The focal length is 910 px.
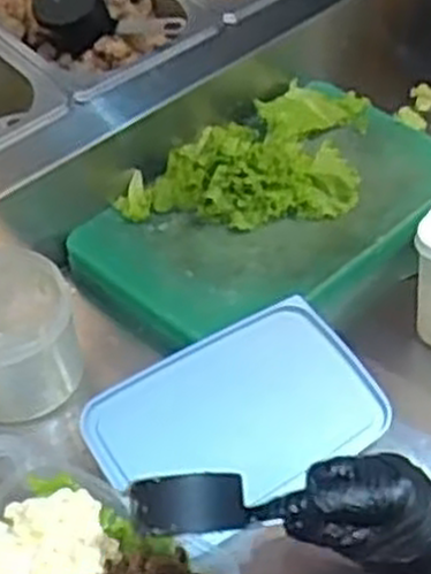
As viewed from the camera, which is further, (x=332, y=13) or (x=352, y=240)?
(x=332, y=13)

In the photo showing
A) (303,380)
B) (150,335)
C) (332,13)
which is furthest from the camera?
(332,13)

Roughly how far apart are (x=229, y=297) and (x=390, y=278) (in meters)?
0.147

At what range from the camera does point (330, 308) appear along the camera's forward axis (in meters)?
0.753

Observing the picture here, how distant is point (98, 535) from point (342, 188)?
399mm

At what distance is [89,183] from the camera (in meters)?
0.821

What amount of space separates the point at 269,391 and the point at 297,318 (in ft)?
0.226

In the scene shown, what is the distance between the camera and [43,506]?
1.893ft

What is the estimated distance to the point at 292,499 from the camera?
1.646 feet

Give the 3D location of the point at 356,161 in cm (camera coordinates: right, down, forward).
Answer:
(13.1, -11.4, 85.6)

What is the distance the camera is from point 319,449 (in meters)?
0.663

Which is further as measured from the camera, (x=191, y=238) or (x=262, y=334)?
(x=191, y=238)

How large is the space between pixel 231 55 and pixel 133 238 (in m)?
0.210

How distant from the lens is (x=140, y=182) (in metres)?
0.820

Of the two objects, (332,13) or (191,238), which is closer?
(191,238)

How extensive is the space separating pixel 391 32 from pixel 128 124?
0.350 metres

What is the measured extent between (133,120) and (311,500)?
1.442ft

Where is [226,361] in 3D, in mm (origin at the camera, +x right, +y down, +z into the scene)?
(8, 57, 688)

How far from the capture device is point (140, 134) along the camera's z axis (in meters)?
0.840

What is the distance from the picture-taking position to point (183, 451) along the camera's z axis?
651 millimetres

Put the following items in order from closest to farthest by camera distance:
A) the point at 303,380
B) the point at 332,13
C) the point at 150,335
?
the point at 303,380
the point at 150,335
the point at 332,13

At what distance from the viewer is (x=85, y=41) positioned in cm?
87.3

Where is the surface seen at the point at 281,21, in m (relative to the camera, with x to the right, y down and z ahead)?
(0.065, -0.251, 0.914)
